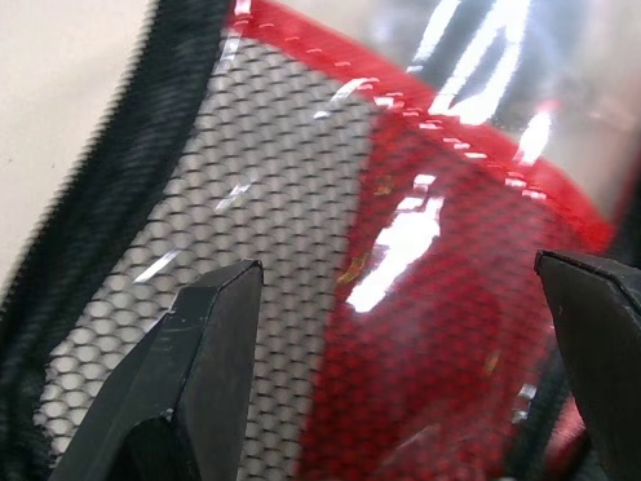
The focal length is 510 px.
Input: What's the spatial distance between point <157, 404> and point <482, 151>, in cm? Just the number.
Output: 10.7
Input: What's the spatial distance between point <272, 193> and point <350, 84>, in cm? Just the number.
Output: 3.7
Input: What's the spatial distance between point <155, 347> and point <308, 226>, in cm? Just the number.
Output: 6.5
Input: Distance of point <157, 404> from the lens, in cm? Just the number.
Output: 6.3
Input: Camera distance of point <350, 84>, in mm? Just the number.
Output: 136
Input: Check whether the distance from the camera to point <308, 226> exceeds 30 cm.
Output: No
